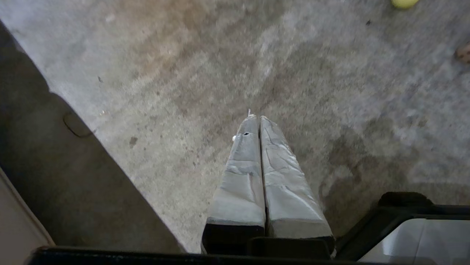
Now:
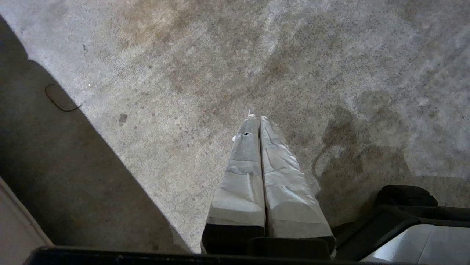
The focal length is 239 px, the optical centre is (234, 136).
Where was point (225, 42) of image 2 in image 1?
[225, 68]
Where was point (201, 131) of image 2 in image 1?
[206, 150]
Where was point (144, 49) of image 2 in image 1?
[152, 78]
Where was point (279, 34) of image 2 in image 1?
[274, 59]
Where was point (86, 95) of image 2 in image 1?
[99, 121]
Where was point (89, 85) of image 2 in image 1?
[102, 112]
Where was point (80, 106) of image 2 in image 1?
[94, 131]
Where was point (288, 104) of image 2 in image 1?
[285, 121]
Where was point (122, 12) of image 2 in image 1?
[133, 47]
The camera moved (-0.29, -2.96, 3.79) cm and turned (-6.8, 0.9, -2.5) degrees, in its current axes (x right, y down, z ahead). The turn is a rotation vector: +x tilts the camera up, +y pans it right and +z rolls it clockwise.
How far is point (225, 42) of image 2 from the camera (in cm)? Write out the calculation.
In image 1: (225, 68)
Lens distortion: small
Without the rotation = (225, 68) rotated by (6.8, -0.9, 2.5) degrees = (225, 36)
Parallax in y = 36 - 42 = -6 px, too small to triangulate
Depth by eye ~ 55.7 cm
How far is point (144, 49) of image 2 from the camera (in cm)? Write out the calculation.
In image 1: (152, 78)
Lens distortion: small
Without the rotation = (152, 78) rotated by (6.8, -0.9, 2.5) degrees = (148, 43)
Parallax in y = 43 - 49 = -6 px, too small to triangulate
Depth by eye ~ 56.6 cm
